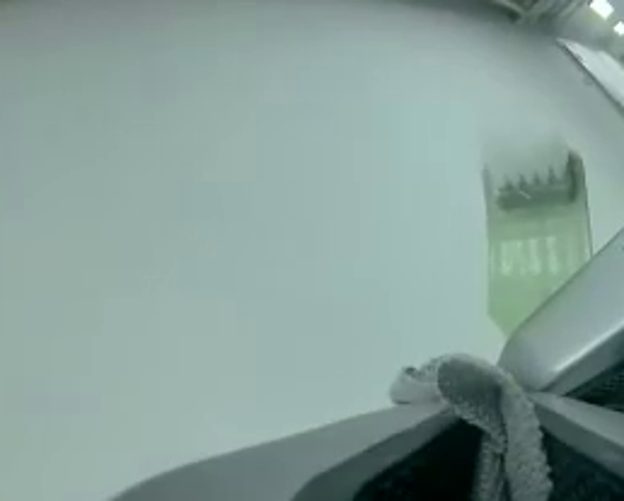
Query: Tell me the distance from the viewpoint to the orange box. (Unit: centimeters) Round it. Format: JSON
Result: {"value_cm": null}
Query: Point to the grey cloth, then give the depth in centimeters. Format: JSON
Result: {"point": [504, 487], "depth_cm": 8}
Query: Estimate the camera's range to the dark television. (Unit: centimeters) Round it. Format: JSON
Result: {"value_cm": null}
